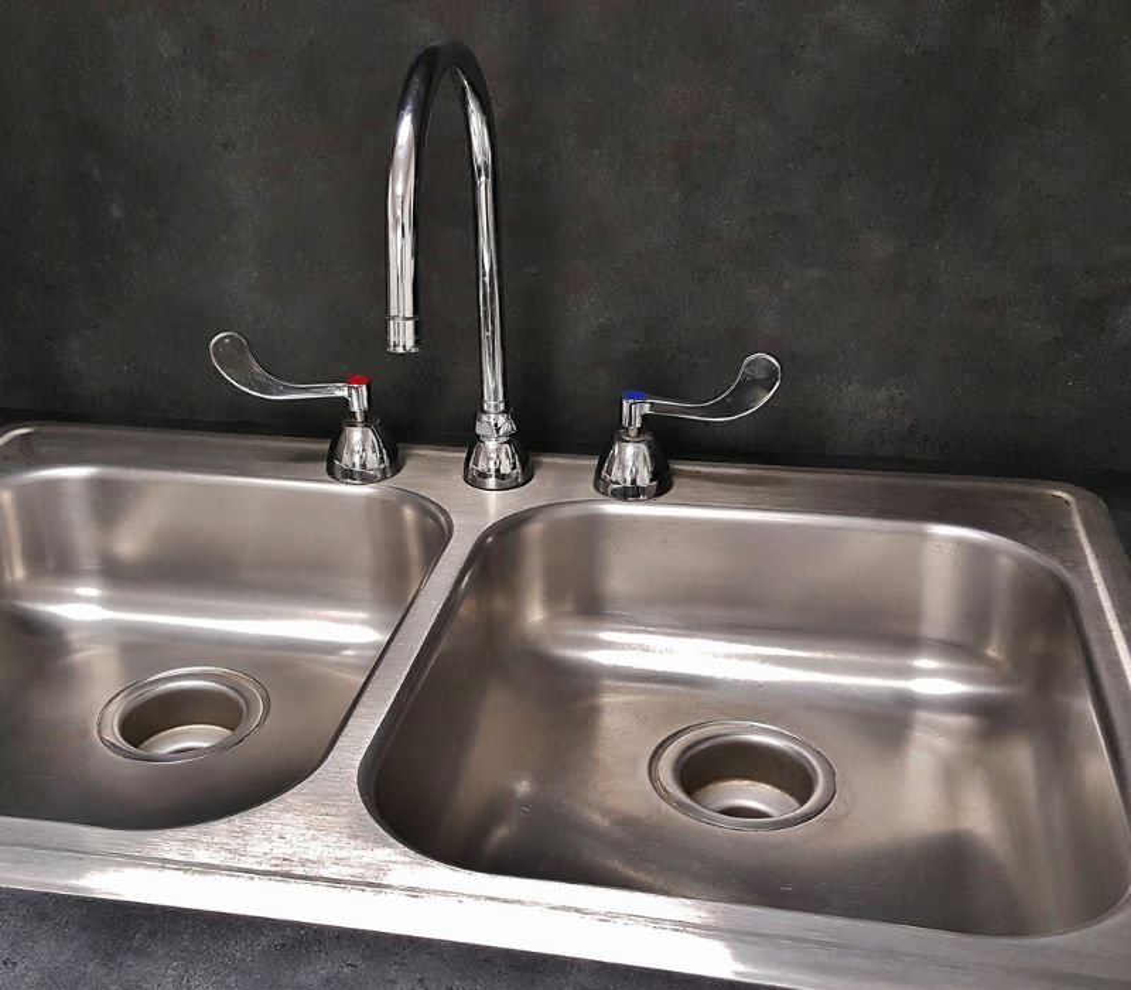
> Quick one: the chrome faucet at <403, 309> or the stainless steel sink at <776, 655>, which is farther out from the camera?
The stainless steel sink.
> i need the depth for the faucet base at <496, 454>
1174 millimetres.
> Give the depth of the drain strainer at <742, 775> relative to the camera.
1128 millimetres.
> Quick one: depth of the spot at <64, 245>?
1245 millimetres.
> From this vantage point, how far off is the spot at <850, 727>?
1132 millimetres.
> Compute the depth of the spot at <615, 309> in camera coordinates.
1193 millimetres.
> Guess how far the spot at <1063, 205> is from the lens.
1125 millimetres.
